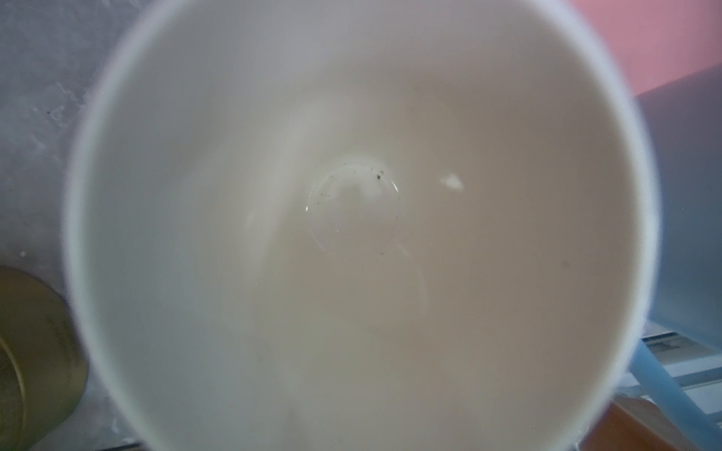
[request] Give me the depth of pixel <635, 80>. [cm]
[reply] 13.9 centimetres.
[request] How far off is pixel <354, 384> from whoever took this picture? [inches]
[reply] 3.0 inches.
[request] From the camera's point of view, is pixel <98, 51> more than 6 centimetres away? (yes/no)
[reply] Yes.
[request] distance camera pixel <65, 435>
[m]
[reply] 0.145 metres.
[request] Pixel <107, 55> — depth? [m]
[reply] 0.129 metres.
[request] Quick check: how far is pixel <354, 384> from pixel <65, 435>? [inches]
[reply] 7.6 inches.
